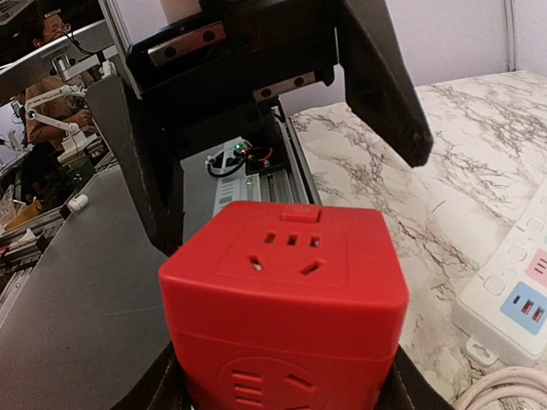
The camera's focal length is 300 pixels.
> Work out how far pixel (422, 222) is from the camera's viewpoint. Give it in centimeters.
Around 28.2 centimeters.
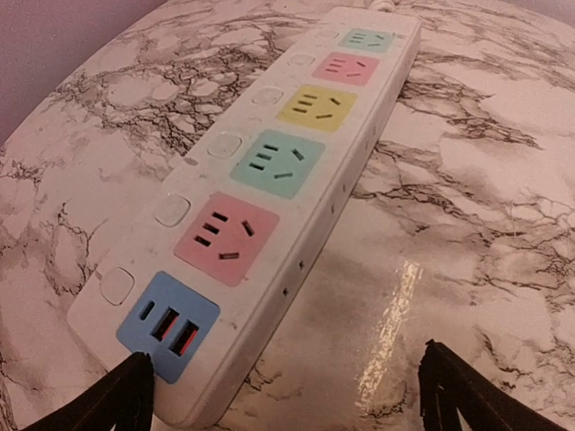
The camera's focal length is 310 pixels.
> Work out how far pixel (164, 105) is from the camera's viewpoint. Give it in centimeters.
Around 23.7 centimeters.
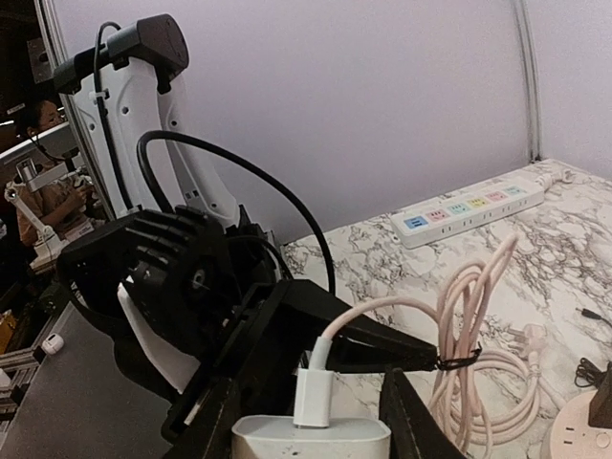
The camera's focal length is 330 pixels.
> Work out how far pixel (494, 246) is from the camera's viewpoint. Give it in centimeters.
Around 44.8 centimeters.
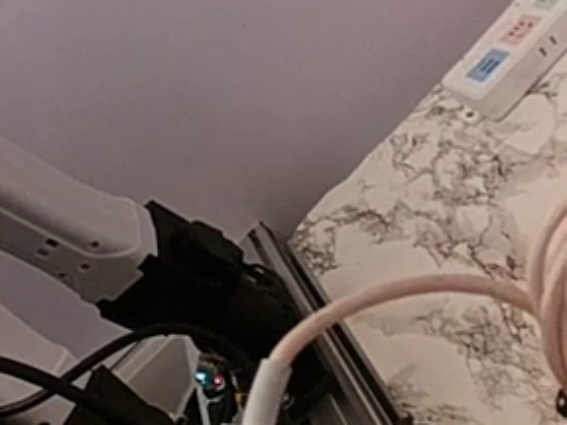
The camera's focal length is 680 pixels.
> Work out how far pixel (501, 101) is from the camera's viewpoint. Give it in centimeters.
Around 50.8 centimeters.
